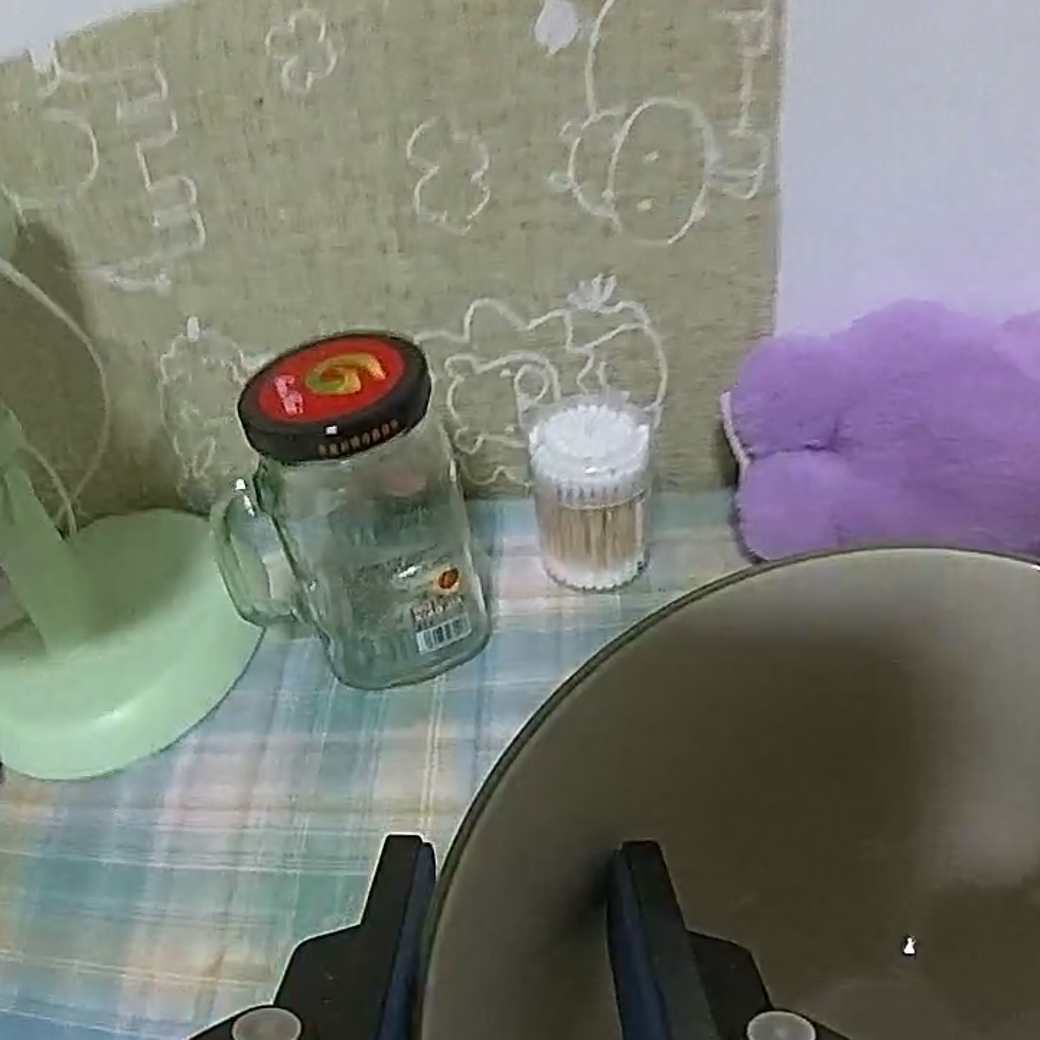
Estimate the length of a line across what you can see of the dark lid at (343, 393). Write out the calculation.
Physical size ≈ 6.8 cm
Edges: (243, 424), (428, 367)
Apparent size = √((428 − 243)² + (424 − 367)²) = 194 px
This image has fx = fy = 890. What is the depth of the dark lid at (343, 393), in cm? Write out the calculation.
Distance from the camera = focal length × physical size ÷ apparent size = 890 × 6.8 ÷ 194 = 31.2 cm
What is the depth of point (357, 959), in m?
0.093
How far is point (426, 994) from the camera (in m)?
0.092
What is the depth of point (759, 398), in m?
0.378
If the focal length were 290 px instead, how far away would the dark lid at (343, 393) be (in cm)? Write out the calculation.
Distance from the camera = focal length × physical size ÷ apparent size = 290 × 6.8 ÷ 194 = 10.2 cm
